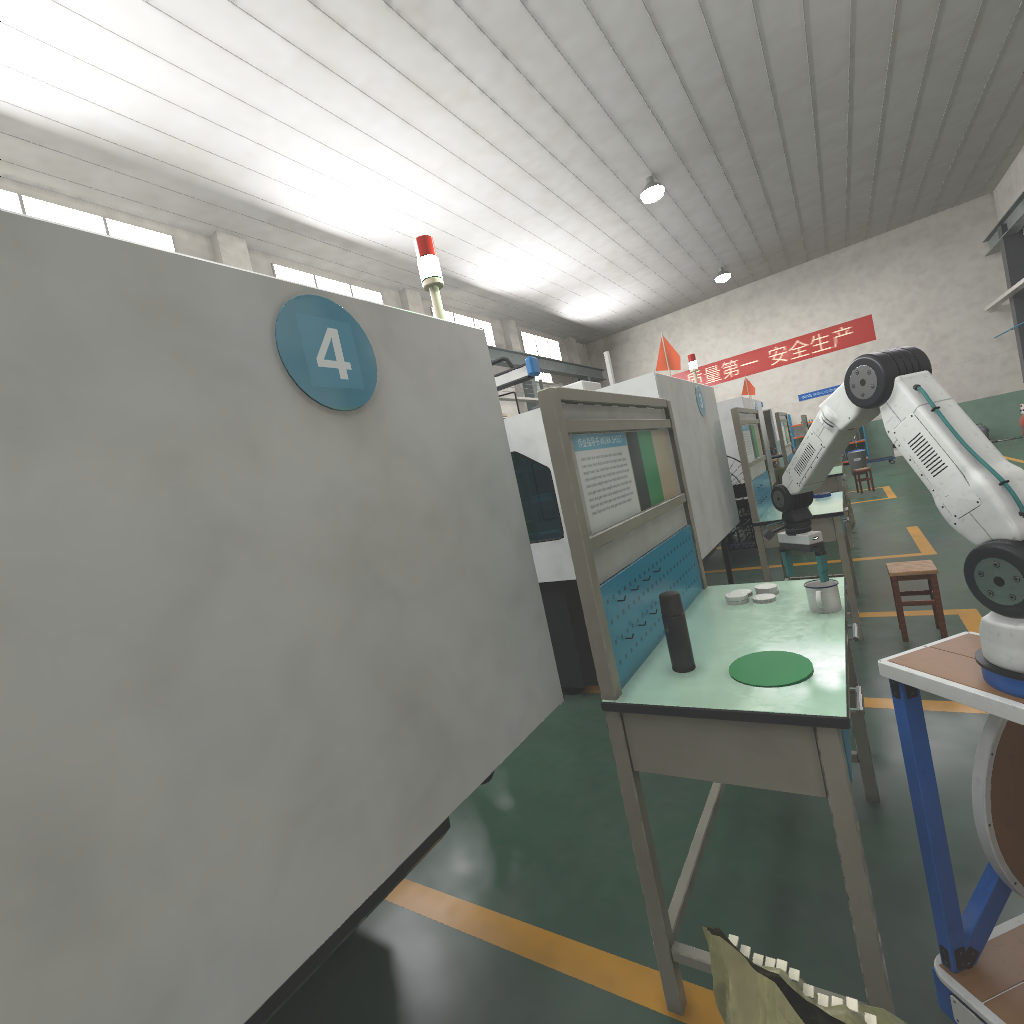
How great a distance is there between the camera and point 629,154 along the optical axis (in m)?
7.613

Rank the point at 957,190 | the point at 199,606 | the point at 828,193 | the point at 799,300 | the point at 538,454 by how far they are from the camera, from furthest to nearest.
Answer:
the point at 799,300
the point at 957,190
the point at 828,193
the point at 538,454
the point at 199,606

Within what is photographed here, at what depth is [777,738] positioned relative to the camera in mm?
1015

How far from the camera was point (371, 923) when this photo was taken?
171.6cm

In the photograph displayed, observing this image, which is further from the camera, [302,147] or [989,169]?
[989,169]

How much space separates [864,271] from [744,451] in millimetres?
14556

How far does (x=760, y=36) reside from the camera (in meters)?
5.905

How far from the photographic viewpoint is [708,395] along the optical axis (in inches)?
132.74

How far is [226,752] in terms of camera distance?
639mm

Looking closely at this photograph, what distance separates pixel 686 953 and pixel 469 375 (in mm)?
1467

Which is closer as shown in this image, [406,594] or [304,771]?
[304,771]

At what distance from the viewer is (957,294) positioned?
41.915ft

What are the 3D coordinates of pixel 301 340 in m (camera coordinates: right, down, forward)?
(-0.341, -0.278, 0.819)

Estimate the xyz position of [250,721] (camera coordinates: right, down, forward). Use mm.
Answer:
(-346, 277, 669)

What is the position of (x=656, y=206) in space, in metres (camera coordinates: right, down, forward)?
(2.675, -5.655, 9.357)

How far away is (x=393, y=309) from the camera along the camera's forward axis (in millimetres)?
1013

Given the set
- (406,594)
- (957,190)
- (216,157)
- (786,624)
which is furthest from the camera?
(957,190)

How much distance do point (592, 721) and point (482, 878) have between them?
1.126 meters

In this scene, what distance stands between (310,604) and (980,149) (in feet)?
49.107

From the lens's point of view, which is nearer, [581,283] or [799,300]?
[581,283]

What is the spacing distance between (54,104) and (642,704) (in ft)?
24.368

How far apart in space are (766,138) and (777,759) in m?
10.048

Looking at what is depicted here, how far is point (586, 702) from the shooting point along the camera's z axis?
9.932 feet
